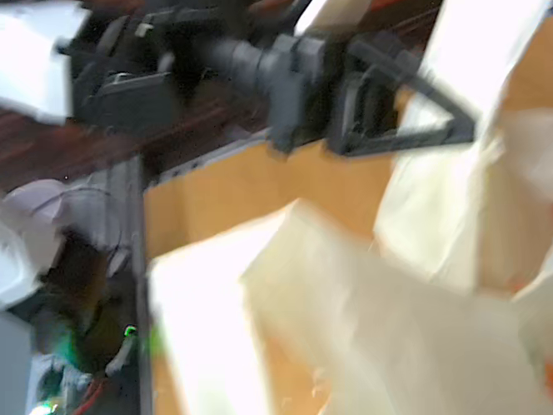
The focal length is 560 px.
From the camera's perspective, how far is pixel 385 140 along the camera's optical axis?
303mm

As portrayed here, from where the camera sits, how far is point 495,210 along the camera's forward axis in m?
0.290

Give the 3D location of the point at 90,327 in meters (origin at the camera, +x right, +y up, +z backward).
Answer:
(-0.175, -0.105, -0.589)

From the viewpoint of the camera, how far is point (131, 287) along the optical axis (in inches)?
27.73

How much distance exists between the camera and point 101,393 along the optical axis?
2.019 ft

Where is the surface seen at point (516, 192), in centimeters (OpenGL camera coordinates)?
(13.3, 0.8, -29.3)

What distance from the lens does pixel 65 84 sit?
1.187ft

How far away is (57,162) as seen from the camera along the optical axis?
0.867 m

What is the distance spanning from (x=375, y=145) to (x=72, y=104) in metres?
0.198

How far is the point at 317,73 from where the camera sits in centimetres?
28.6

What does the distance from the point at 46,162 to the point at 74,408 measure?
37.7cm

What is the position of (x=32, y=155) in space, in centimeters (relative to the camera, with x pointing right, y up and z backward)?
(-34.1, 7.6, -85.1)

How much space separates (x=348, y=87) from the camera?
0.977 feet

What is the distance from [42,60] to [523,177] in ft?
0.960

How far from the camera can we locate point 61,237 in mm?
555

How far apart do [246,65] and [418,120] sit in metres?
0.110
